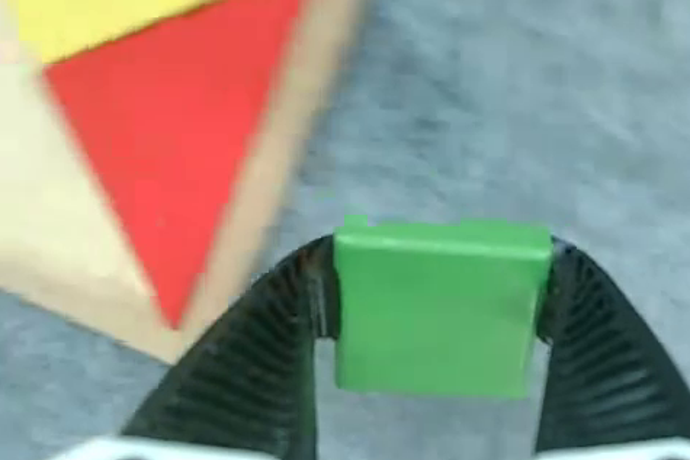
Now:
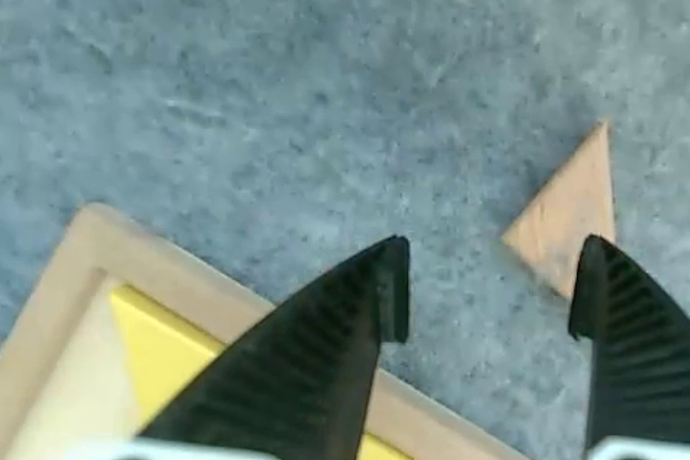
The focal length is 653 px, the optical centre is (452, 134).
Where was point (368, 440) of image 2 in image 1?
out of view
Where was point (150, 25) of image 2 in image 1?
out of view
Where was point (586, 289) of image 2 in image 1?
on the gripper
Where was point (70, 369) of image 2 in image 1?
out of view
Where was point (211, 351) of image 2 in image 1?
out of view
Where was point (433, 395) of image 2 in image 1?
out of view
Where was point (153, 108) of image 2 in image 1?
out of view
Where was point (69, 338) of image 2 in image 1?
out of view
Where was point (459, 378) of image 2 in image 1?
out of view
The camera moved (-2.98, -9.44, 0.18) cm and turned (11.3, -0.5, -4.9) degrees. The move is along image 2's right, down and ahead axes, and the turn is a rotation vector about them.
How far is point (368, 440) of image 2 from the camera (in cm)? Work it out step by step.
Same point in image 1: out of view, so can't triangulate
Depth ≈ 14.7 cm
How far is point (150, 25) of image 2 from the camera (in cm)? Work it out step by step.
Same point in image 1: out of view, so can't triangulate
Depth ≈ 15.3 cm
